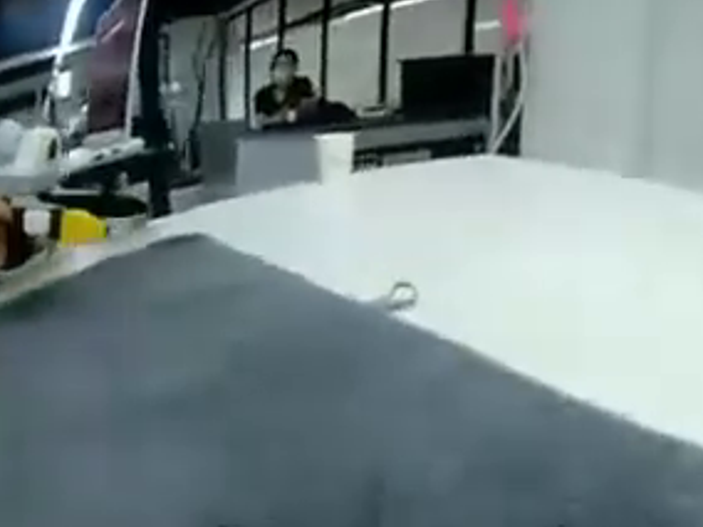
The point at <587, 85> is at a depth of 2450 mm.
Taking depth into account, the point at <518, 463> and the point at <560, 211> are 514 mm apart.
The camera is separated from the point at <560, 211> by 645 mm.
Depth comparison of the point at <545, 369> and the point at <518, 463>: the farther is the point at <545, 369>.
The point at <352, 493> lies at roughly 196 mm from the camera.
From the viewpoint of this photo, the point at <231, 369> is 308 mm away.
